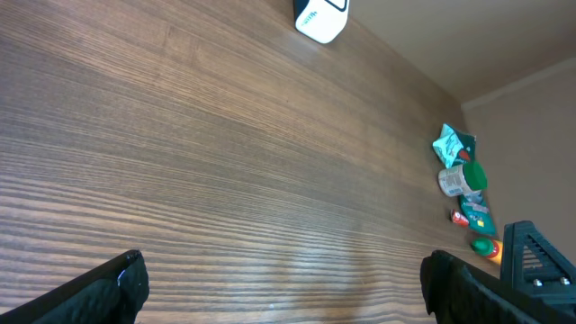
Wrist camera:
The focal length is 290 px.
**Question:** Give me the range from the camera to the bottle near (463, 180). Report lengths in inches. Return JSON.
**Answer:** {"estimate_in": 26}

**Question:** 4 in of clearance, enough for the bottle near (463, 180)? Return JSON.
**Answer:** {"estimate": true}

